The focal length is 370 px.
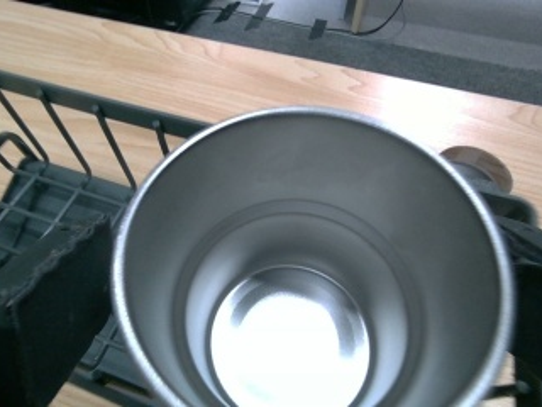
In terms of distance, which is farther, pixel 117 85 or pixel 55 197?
pixel 117 85

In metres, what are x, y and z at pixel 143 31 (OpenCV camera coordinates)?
(-0.120, -0.162, 0.340)

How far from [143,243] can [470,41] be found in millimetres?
1687

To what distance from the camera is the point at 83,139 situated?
0.868 feet

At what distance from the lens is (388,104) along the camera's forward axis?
284 millimetres

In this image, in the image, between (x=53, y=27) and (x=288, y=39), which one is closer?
(x=53, y=27)

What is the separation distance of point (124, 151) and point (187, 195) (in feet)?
0.649

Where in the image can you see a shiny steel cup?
(307,255)

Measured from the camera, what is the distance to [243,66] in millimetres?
310

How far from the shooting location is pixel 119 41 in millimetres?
331

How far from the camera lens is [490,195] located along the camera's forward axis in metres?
0.115

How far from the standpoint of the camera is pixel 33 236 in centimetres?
18.4

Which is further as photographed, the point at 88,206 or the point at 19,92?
the point at 88,206

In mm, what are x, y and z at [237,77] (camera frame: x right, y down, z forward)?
(-28, -104, 303)

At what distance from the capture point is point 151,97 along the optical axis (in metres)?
0.290

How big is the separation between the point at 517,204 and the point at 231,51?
0.894 ft

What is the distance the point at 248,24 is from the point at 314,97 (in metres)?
1.342

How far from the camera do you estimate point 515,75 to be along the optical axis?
132.1cm

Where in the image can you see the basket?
[2, 170]
